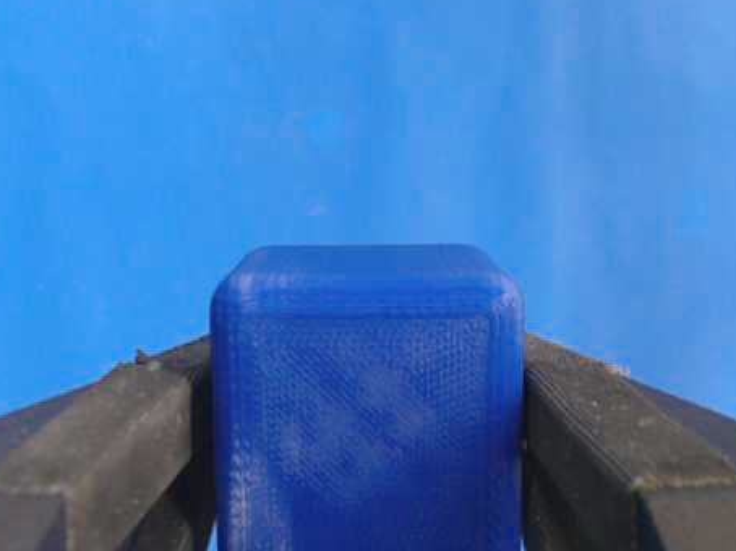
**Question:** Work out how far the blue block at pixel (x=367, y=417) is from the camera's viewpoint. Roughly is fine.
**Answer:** 13 centimetres, roughly.

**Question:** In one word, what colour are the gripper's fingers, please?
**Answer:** Black

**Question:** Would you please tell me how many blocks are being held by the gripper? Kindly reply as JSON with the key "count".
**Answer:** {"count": 1}

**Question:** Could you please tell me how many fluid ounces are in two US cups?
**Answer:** 16 fluid ounces

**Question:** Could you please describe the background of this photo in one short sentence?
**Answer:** The background is a plain, bright blue surface.

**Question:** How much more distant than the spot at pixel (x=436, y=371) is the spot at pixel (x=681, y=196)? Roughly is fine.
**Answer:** Around 25 centimetres deeper.

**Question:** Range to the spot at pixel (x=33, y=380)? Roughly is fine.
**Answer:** Roughly 35 centimetres from the viewpoint.

